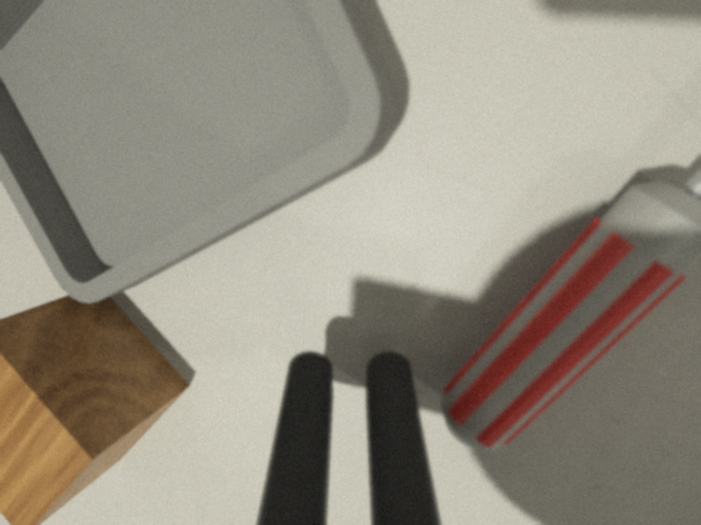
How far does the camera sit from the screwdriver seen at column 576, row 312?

About 0.072 metres.

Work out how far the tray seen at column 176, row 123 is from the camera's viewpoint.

About 0.104 metres.

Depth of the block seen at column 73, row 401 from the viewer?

About 0.106 metres.

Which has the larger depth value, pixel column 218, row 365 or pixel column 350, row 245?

Pixel column 218, row 365.

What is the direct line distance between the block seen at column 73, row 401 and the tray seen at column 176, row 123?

About 0.072 metres.

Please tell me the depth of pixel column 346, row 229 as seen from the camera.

About 0.099 metres.

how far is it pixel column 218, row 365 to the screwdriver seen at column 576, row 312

About 0.093 metres.

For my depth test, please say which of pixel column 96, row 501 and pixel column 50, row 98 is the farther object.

Pixel column 96, row 501.

